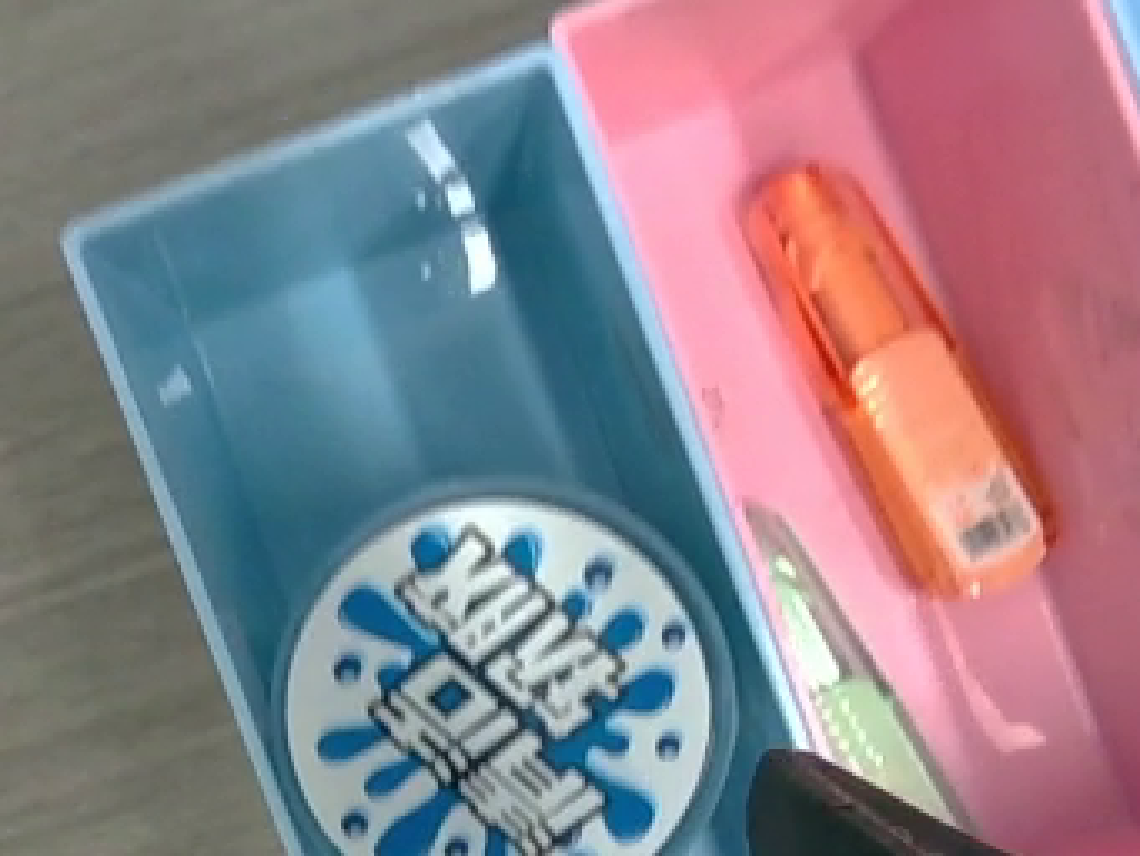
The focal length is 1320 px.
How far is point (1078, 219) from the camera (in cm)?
19.9
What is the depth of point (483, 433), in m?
0.252
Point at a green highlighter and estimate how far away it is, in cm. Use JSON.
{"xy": [867, 733], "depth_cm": 23.9}
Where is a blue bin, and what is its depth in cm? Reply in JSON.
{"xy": [369, 319], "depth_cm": 25.1}
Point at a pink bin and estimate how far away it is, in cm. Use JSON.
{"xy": [1134, 717], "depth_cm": 23.8}
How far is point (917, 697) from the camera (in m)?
0.253
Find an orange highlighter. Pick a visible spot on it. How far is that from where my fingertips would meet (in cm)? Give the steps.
Where the fingertips would meet: pixel (367, 770), depth ~ 14.9 cm
Orange highlighter: pixel (947, 476), depth ~ 23.6 cm
Forward = object depth - fingertip depth = 23.6 - 14.9 = 8.7 cm
Right of the fingertips ~ 10.3 cm
Down from the fingertips ~ -4.2 cm
Distance = sqrt(forward**2 + right**2 + down**2) = sqrt(8.7**2 + 10.3**2 + (-4.2)**2) = 14.1 cm
